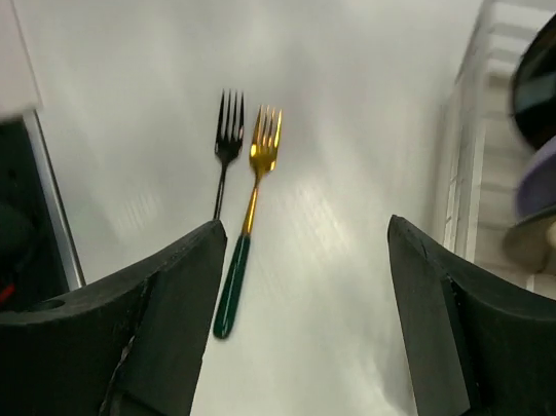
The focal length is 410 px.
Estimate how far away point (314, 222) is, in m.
0.347
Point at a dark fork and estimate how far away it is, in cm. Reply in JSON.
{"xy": [230, 135], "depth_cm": 36.2}
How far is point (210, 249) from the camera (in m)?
0.129
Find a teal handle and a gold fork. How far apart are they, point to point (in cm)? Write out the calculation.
Teal handle: at (226, 314), depth ≈ 31.7 cm
Gold fork: at (264, 145), depth ≈ 36.1 cm
Gap in the image plane ≈ 13.8 cm
Depth gap = 36.1 - 31.7 = 4.4 cm
Straight-line distance = sqrt(gap in the image plane^2 + depth gap^2) = sqrt(13.8^2 + 4.4^2) = 14.5 cm
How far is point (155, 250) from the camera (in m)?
0.332
